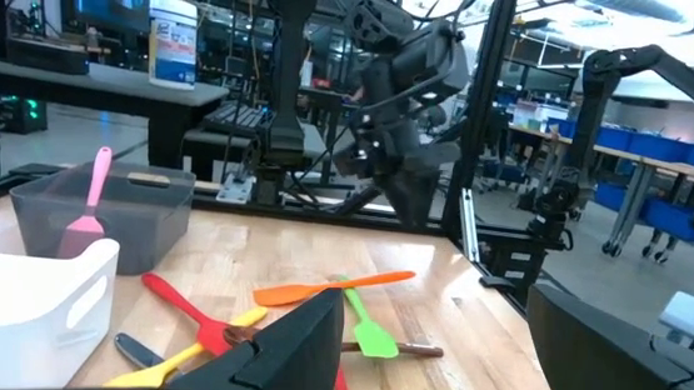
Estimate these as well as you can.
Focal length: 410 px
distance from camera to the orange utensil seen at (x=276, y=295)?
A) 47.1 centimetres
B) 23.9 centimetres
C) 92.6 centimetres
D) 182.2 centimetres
A)
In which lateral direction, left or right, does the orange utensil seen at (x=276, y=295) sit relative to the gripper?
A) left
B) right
A)
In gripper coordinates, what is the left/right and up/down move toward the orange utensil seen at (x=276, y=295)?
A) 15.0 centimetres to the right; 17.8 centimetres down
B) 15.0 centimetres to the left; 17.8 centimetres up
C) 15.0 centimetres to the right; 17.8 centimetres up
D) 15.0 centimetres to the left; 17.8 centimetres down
D)
